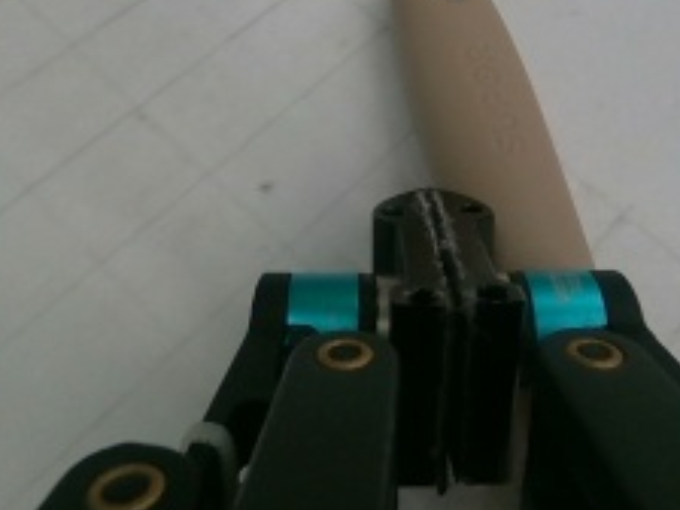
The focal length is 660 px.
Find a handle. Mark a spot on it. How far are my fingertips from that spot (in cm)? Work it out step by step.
Where the fingertips would meet: at (410, 262), depth ≈ 11.2 cm
Handle: at (478, 110), depth ≈ 9.8 cm
Forward = object depth − fingertip depth = 9.8 − 11.2 = -1.4 cm
Right of the fingertips ≈ 0.9 cm
Down from the fingertips ≈ -2.3 cm
Total distance = √(forward² + right² + down²) = √((-1.4)² + 0.9² + (-2.3)²) = 2.8 cm
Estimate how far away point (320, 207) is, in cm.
11.6
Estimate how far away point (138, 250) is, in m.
0.111
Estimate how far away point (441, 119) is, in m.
0.101
